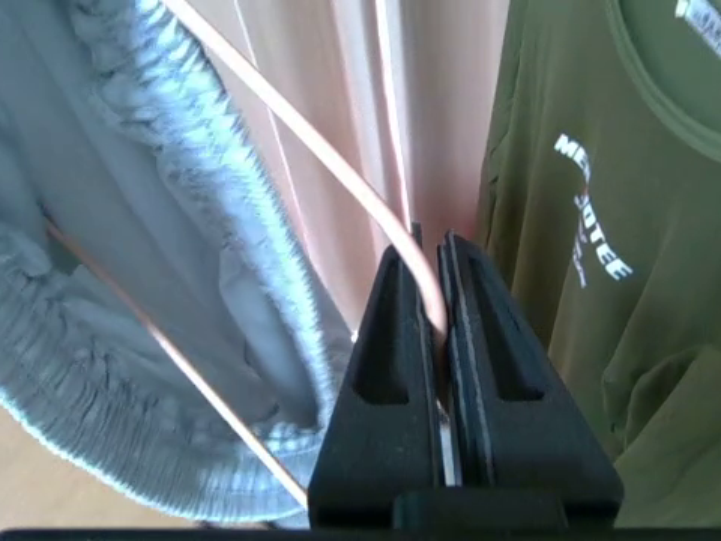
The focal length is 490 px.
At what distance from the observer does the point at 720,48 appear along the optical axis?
218 millimetres

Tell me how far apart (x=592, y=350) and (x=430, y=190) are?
13.63 inches

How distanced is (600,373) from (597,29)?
26.5 cm

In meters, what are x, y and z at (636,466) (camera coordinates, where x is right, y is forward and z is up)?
(0.198, 0.332, -0.141)

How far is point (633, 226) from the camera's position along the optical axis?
31.2 centimetres

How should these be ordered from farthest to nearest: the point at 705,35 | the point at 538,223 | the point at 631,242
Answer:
the point at 538,223 → the point at 631,242 → the point at 705,35

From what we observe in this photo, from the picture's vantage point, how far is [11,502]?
3.811 ft

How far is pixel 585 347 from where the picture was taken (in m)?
0.40

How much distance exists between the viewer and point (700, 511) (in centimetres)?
29.4

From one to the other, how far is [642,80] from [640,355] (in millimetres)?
183

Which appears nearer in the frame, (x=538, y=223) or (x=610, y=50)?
(x=610, y=50)

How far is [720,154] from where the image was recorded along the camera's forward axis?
227 mm

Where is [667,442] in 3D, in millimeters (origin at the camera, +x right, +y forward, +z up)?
(195, 292, -110)

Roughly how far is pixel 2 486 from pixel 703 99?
152.0 cm

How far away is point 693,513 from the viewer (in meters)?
0.30

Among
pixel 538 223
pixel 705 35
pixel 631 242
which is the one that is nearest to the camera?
pixel 705 35

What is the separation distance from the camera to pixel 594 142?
34.2 centimetres

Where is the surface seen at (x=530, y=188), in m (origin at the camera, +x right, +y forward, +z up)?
(0.174, 0.484, 0.084)

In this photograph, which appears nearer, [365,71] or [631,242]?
[631,242]

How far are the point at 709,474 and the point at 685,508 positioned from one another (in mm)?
50

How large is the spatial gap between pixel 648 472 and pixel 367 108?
1.716ft

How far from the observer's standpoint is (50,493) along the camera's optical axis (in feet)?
3.80

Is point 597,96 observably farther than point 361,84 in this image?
No
